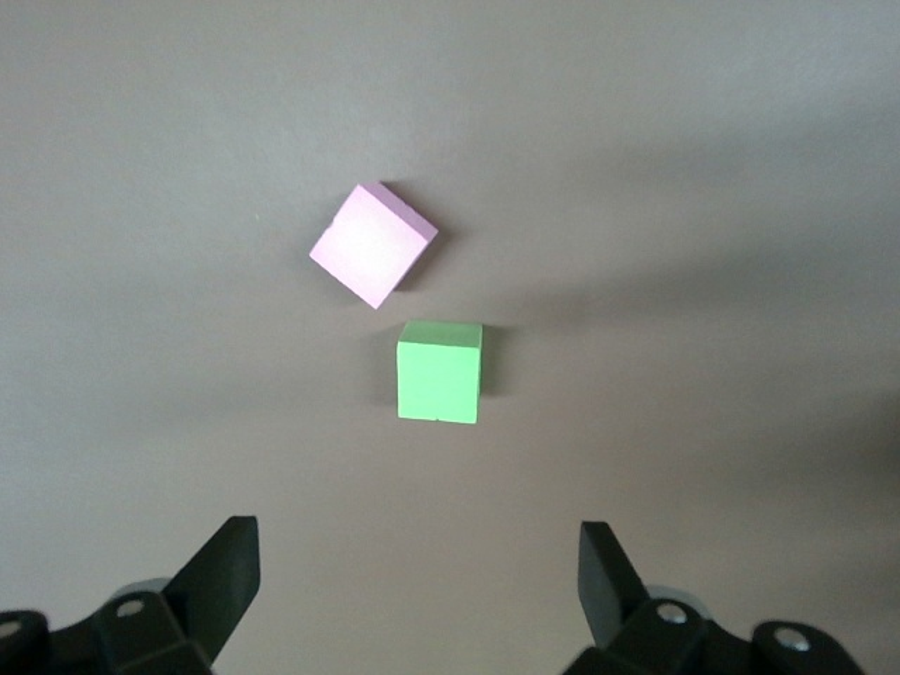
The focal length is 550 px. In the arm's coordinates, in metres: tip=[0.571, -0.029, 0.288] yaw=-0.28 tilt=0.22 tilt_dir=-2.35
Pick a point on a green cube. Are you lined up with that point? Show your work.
Green cube: at (439, 352)
Where the gripper would land: (475, 332)
Error right in the image ~ -0.024 m
Error up in the image ~ -0.008 m
Image right, in the arm's axes = (cos(yaw), sin(yaw)) = (cos(-0.28), sin(-0.28)) = (0.961, -0.276)
Image up, in the arm's axes = (-sin(yaw), cos(yaw)) = (0.276, 0.961)
Move = error right * image right + error up * image up = -0.024 * (0.961, -0.276) + (-0.008) * (0.276, 0.961) = (-0.025, -0.001) m
New position = tip + move = (0.571, -0.029) + (-0.025, -0.001) = (0.546, -0.030) m
Length of the move = sqrt((-0.025)**2 + (-0.001)**2) = 0.025 m
Lined up (within 0.02 m)? 0.025 >= 0.02, so no
